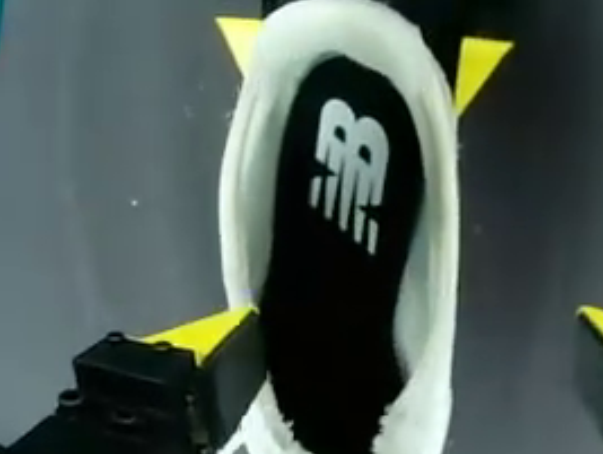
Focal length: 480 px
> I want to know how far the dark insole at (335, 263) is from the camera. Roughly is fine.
0.20 m
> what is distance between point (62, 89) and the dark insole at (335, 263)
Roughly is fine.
0.19 m
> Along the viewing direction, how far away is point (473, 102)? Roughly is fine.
0.21 m
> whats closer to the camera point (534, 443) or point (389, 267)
point (389, 267)
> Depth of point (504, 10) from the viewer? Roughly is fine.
0.16 m
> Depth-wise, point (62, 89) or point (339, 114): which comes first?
point (339, 114)
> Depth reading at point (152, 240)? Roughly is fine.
0.26 m
